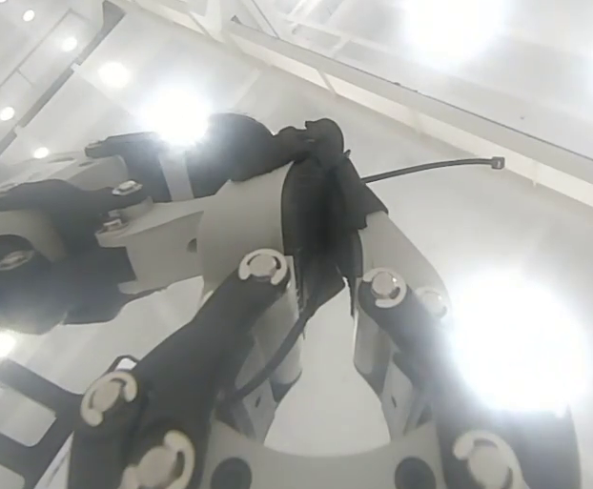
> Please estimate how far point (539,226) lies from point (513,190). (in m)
0.48 m
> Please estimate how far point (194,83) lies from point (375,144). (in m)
2.75 m
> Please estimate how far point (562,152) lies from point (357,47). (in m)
2.65 m
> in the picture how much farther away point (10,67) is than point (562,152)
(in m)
2.00 m
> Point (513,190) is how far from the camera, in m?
4.65 m
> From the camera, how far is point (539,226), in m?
4.55 m
